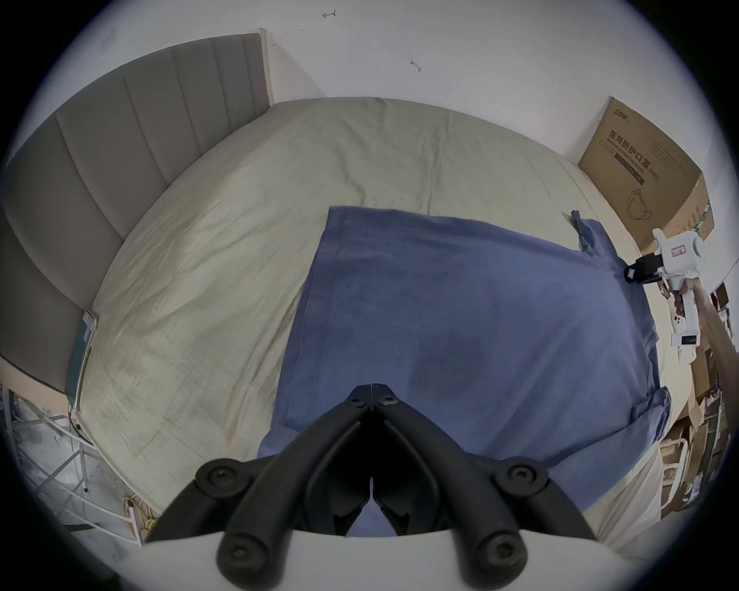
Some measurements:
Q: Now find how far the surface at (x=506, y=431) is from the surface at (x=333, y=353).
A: 166 mm
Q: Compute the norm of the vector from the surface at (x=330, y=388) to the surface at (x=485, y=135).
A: 760 mm
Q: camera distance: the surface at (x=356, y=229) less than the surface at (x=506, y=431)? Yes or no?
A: No
